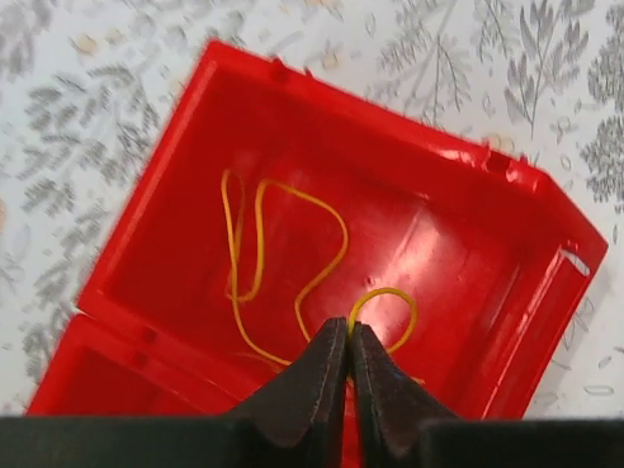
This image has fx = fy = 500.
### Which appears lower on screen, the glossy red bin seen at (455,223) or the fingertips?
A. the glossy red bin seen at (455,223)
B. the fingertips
B

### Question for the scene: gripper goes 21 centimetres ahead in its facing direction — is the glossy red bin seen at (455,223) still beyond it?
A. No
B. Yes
A

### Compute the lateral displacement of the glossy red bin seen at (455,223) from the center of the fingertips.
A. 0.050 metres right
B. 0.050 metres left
A

